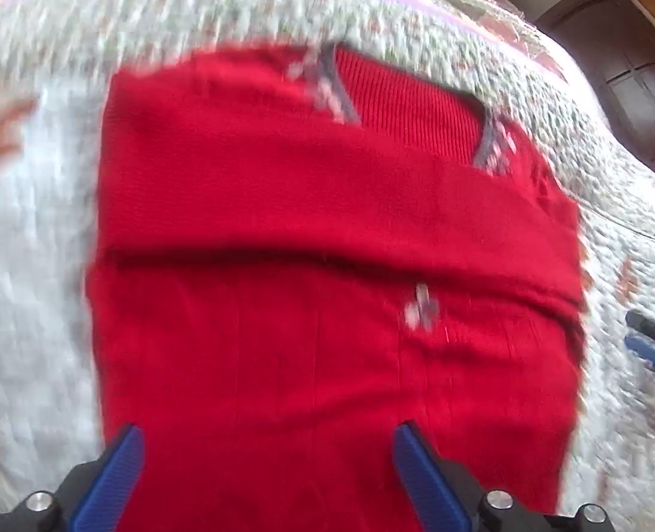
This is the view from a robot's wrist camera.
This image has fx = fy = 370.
[INFO] camera range to the spot at pixel <131, 24>: 25 cm.
[INFO] straight-line distance the spot at pixel <279, 94> to the spot at pixel <157, 389>: 23 cm.
[INFO] range to the spot at pixel <157, 389>: 19 cm.
[INFO] estimated depth of the spot at pixel <279, 94>: 26 cm.
[INFO] depth reading for the spot at pixel <371, 457>: 21 cm.
[INFO] depth to the spot at pixel <359, 376>: 23 cm.
